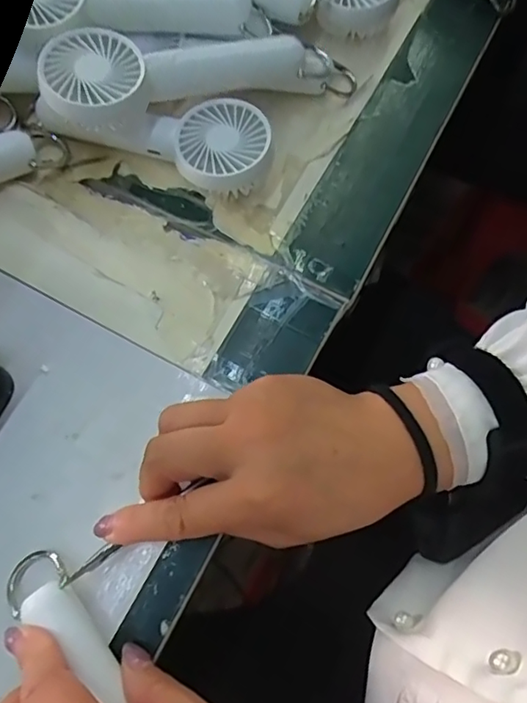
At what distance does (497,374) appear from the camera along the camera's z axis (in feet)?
0.93

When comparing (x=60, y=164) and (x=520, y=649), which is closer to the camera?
(x=520, y=649)

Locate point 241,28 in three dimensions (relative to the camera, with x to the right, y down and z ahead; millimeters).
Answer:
(-13, -194, 332)

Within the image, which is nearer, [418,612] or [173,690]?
[173,690]

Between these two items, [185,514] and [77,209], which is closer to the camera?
[185,514]

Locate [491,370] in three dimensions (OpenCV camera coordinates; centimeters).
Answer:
(11.7, 1.0, 28.4)

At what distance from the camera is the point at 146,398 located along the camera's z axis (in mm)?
302

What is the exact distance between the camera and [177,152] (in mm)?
316

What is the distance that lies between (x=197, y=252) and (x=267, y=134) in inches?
3.07

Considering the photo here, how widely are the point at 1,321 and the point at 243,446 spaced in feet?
0.57

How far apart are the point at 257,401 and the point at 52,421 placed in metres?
0.12

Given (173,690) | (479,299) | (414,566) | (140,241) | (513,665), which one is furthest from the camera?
(479,299)

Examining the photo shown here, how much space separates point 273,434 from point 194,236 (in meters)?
0.15

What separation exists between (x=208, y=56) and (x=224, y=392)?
192mm

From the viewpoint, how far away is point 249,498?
225 millimetres

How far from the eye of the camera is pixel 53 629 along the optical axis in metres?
0.24

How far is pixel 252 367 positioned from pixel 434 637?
6.11 inches

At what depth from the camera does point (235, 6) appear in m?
0.32

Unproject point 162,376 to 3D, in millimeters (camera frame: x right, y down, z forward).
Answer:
(-56, 14, 305)

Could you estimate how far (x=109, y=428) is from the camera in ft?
0.97

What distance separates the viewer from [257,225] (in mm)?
334

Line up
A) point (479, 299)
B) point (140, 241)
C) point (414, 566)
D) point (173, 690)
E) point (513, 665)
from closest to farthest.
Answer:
point (513, 665)
point (173, 690)
point (414, 566)
point (140, 241)
point (479, 299)

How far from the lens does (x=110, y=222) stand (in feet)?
1.09
